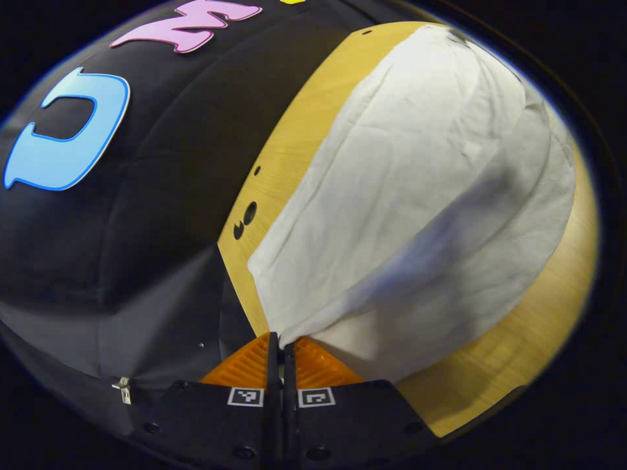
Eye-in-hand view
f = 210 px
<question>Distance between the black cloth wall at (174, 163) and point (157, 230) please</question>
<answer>Somewhere around 17.5 cm.</answer>
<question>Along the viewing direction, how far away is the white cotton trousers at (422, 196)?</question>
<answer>Looks like 15.2 cm.</answer>
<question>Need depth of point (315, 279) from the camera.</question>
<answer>Approximately 21.0 cm.</answer>
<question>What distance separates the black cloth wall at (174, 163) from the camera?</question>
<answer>32.9 cm or so.</answer>
